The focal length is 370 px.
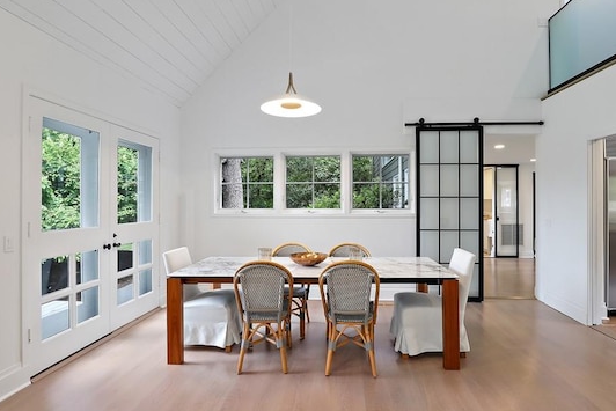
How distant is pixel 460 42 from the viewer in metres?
4.68

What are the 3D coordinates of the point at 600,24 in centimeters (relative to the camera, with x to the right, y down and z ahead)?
(289, -178, 352)

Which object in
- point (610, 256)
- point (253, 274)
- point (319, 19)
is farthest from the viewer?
point (319, 19)

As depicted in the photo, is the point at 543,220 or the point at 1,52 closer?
the point at 1,52

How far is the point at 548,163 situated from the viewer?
174 inches

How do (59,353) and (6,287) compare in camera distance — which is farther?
(59,353)

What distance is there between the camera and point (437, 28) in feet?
15.4

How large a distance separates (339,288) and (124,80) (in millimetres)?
3016

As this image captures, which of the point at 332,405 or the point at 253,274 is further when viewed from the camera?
the point at 253,274

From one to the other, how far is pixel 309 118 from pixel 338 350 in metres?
2.93

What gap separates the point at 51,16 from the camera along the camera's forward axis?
2.77 metres

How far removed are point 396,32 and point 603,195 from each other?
10.0 feet

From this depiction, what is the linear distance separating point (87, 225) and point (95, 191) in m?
0.31

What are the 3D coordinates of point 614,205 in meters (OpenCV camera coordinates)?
(3.30, 0.00, 3.89)

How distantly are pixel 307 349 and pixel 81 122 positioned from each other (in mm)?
2729

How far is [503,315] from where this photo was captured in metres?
4.09

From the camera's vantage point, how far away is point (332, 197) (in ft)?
16.7

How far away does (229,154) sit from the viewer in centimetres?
513

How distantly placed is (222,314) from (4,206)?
5.61 ft

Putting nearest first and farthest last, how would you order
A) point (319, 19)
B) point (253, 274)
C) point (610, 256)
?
point (253, 274), point (610, 256), point (319, 19)

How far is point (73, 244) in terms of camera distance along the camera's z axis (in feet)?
10.5

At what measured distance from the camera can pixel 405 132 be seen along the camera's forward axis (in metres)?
4.75

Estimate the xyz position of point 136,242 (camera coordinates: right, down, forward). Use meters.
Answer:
(-1.85, 0.40, 4.16)
